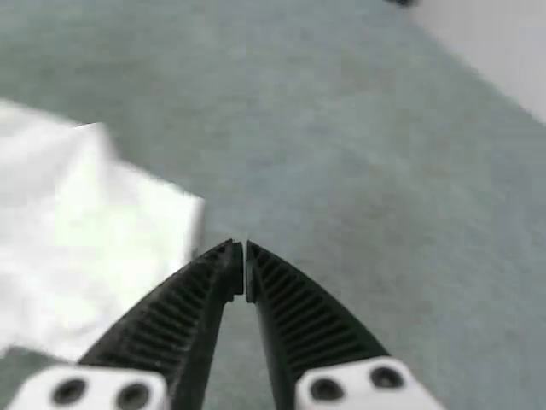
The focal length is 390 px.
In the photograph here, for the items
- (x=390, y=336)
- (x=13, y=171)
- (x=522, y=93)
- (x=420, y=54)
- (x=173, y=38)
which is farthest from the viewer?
(x=522, y=93)

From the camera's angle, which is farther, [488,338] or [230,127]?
[488,338]

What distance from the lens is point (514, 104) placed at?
43.1cm

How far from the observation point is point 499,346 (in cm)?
38.0

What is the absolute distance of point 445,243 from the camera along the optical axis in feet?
1.22

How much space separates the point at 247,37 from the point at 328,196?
14.8 cm

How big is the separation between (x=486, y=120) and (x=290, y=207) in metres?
0.25

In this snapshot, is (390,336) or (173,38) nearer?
(173,38)

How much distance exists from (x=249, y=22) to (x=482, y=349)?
14.48 inches

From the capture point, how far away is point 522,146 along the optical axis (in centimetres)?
42.7

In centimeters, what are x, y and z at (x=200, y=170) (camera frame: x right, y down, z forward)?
(-5.1, -2.2, 29.3)

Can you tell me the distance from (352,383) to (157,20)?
0.30 m

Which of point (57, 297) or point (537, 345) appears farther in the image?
point (537, 345)

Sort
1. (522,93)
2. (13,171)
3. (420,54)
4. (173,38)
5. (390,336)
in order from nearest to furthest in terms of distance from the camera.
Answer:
1. (13,171)
2. (173,38)
3. (390,336)
4. (420,54)
5. (522,93)

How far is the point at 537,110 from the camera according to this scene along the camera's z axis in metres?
0.57

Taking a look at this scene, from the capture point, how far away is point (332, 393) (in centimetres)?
7.6

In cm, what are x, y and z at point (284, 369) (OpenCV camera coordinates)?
(0.3, 3.6, 8.3)

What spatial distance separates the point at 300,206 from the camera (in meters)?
0.32

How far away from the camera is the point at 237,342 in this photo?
28.7 cm

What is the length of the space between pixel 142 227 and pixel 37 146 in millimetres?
85

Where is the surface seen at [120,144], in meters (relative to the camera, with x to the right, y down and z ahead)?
(-0.104, -0.039, 0.273)

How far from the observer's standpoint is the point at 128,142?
276 mm

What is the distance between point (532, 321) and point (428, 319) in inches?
5.44
